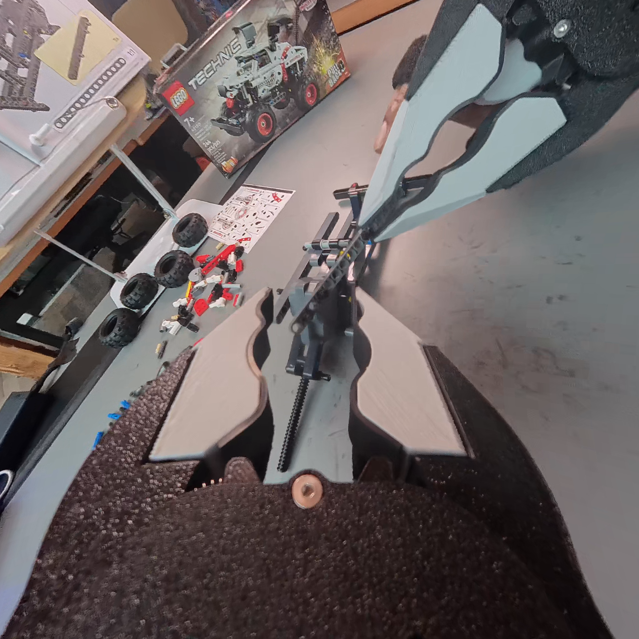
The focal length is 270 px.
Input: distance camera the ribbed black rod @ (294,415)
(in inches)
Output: 7.7 inches
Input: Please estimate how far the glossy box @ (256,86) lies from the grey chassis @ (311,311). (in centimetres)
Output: 42.4 centimetres
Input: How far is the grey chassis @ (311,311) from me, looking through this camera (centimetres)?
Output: 16.2 centimetres
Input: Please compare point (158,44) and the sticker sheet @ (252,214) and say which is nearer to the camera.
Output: The sticker sheet @ (252,214)
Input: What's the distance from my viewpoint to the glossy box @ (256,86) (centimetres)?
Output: 39.8 centimetres
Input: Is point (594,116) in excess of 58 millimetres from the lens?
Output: Yes
